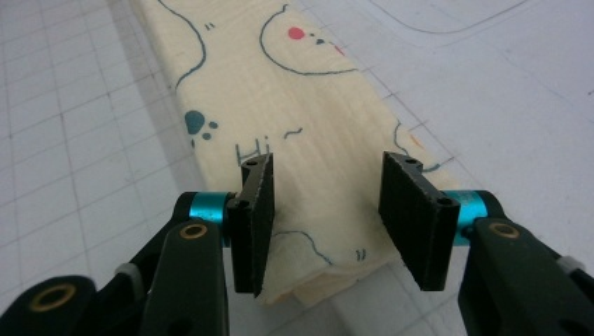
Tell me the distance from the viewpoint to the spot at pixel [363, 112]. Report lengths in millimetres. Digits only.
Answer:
115
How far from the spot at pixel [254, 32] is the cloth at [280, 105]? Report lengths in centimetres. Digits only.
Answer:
5.6
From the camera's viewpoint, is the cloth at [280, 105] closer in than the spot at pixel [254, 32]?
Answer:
Yes.
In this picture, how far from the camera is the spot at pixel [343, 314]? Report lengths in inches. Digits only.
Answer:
3.8
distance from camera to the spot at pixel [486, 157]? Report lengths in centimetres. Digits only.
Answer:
11.9
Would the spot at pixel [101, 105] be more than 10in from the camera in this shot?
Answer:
No.
